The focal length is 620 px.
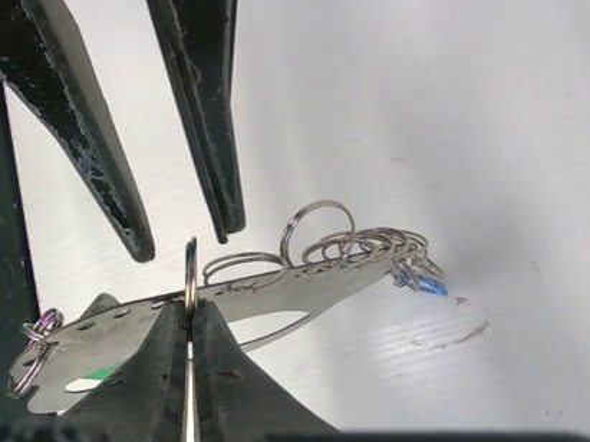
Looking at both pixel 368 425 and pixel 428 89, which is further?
pixel 428 89

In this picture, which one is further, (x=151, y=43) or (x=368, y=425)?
(x=151, y=43)

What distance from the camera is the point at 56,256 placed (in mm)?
369

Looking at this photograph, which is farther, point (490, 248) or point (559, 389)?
point (490, 248)

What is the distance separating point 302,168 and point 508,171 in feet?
0.336

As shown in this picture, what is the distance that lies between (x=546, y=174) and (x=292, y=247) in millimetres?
127

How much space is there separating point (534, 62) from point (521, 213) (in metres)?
0.077

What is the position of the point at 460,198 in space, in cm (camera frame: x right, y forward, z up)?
(8.0, 32.4, 1.1)

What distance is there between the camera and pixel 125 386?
0.089 m

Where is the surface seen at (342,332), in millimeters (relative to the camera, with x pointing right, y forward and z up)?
(23, 320, -57)

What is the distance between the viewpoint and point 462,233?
0.319m

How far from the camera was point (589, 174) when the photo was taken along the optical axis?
1.028 ft

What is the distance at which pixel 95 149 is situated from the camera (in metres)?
0.129

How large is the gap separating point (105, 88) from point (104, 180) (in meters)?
0.279

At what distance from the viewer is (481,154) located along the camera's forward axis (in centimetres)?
32.6

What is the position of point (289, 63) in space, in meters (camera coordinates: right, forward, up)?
(-0.005, 0.363, 0.090)

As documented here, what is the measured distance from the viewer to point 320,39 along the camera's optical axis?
36.2cm

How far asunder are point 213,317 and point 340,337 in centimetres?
19.9

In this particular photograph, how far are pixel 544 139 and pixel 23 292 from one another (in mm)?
305

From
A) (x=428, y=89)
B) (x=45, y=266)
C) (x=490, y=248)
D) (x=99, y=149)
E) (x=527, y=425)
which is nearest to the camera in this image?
(x=99, y=149)

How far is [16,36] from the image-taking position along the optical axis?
4.41 inches

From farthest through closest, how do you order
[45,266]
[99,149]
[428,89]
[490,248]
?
[45,266] → [428,89] → [490,248] → [99,149]

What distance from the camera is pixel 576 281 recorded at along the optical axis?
0.303m
